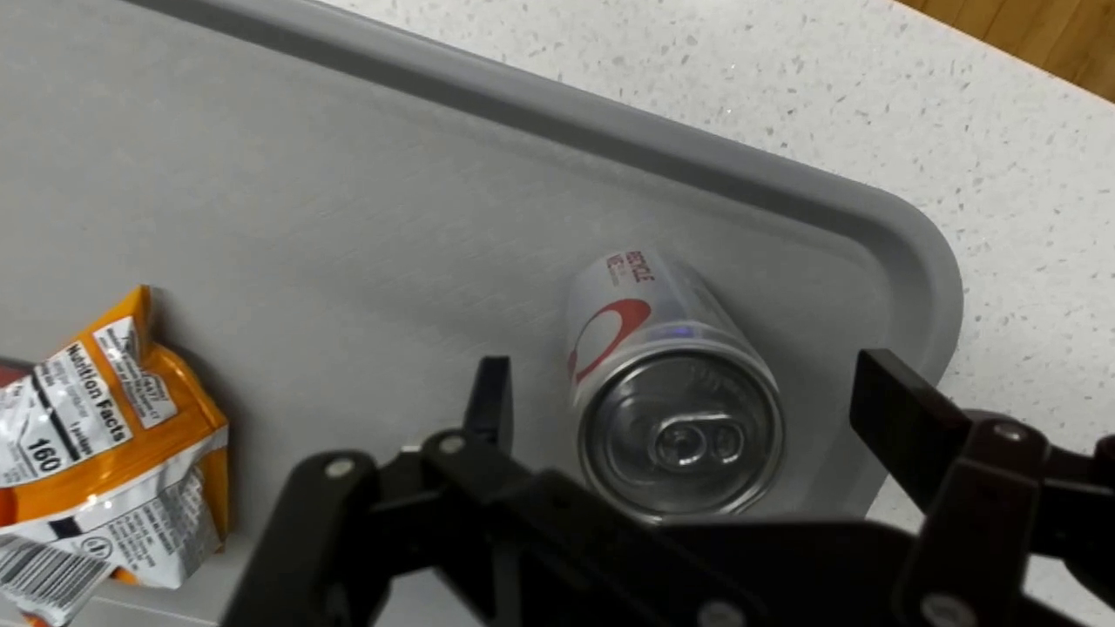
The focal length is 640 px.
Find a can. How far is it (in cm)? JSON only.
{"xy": [675, 388], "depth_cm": 15.8}
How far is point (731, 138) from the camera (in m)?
0.243
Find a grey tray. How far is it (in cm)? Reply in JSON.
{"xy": [361, 190], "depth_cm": 24.3}
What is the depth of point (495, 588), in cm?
10.0
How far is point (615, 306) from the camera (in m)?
0.188
